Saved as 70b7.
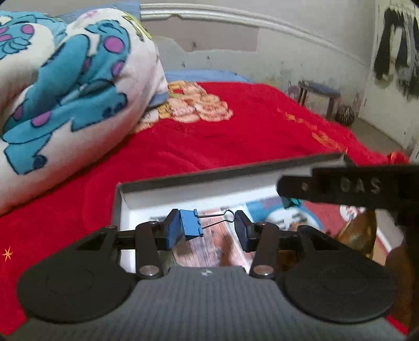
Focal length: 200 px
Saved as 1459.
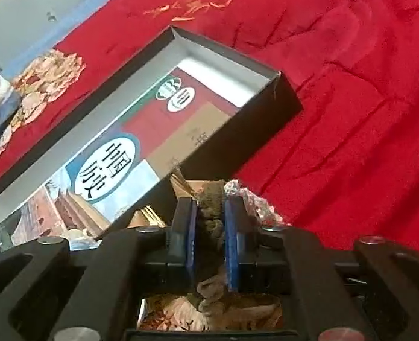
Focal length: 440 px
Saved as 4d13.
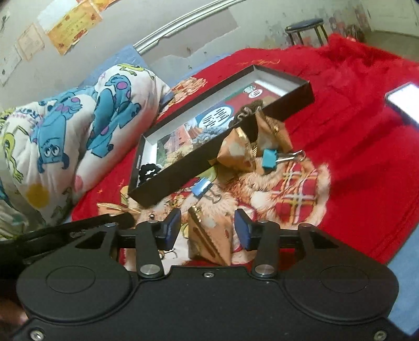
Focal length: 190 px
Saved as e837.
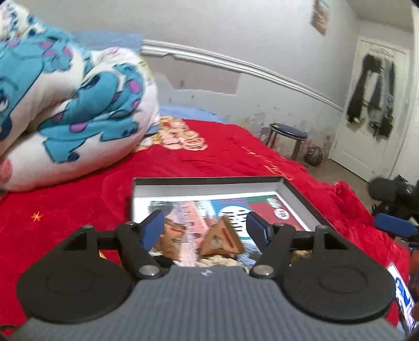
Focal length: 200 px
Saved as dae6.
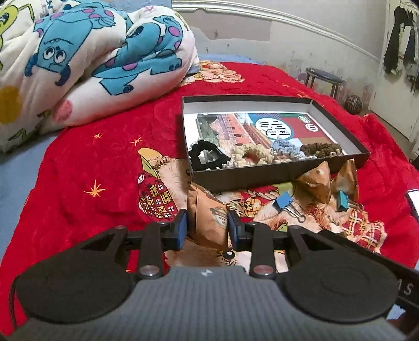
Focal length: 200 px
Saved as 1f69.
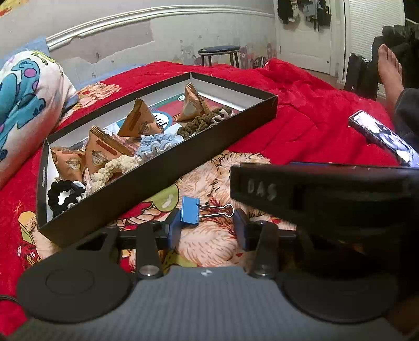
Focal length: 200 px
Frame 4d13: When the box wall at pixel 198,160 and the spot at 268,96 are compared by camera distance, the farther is the spot at 268,96.
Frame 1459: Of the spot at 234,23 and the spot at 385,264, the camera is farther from the spot at 234,23.
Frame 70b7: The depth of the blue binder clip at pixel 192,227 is 145 mm.
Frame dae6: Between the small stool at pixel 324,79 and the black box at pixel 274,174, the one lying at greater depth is the small stool.
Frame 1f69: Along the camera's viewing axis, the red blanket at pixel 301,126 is 241 mm out.
